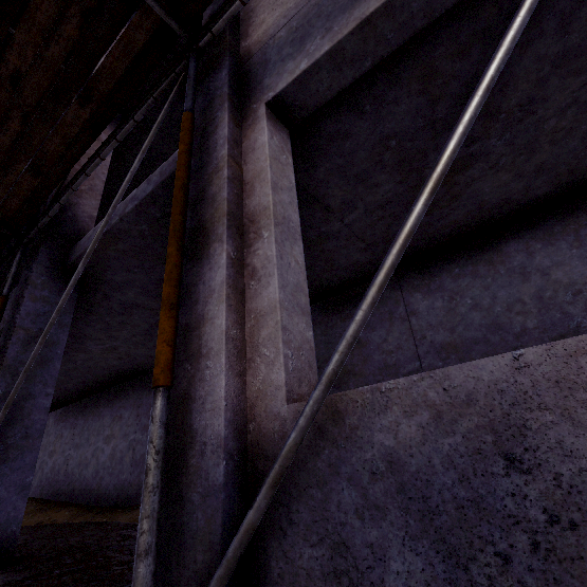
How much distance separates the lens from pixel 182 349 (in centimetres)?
192

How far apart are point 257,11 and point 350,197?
6.85ft

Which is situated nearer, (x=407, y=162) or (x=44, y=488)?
(x=407, y=162)

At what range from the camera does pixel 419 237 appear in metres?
5.09

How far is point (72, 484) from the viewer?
10.6 m

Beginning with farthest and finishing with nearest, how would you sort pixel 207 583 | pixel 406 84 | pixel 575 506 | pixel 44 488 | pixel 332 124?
pixel 44 488 > pixel 332 124 > pixel 406 84 > pixel 207 583 > pixel 575 506

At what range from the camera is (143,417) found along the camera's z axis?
9380mm

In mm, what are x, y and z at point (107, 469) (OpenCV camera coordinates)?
(-5226, 4929, 9668)

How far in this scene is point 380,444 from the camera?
48.0 inches

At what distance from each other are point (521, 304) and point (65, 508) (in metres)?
12.3

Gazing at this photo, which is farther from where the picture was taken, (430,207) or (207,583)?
(430,207)

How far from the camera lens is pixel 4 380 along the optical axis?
417 cm

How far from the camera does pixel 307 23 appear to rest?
254 centimetres

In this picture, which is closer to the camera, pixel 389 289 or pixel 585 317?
pixel 585 317

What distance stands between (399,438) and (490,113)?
3511mm

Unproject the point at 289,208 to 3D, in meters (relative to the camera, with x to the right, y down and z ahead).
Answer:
(-0.03, -0.57, 2.26)

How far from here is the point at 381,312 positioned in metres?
5.85

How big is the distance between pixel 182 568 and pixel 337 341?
4980 mm

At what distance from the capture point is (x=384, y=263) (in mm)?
1111

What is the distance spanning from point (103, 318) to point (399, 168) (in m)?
5.95

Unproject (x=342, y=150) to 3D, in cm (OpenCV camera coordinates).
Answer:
(52, -152, 357)

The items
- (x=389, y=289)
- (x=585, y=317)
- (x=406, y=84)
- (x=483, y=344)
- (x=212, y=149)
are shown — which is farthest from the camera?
(x=389, y=289)

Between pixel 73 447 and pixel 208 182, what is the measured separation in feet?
41.4
